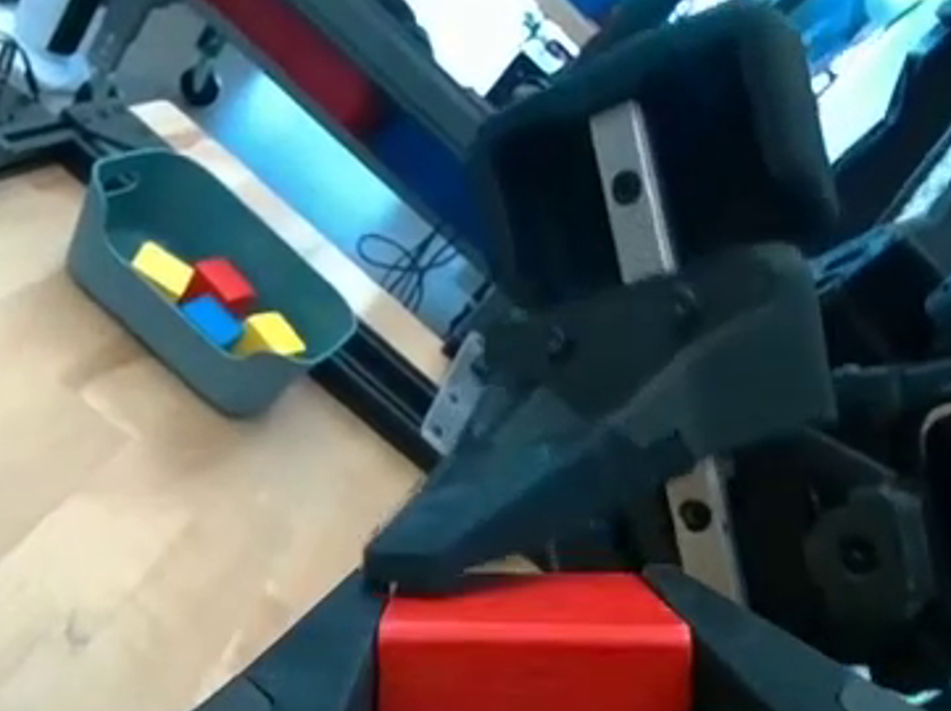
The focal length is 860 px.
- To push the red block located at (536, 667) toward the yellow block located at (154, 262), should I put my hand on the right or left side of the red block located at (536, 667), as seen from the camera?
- right
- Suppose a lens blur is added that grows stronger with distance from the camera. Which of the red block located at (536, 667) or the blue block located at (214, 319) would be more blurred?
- the blue block
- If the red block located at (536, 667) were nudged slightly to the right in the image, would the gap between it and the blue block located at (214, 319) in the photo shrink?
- no
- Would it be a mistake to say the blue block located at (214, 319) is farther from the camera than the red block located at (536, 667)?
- no
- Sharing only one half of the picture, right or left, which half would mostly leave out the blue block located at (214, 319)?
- right
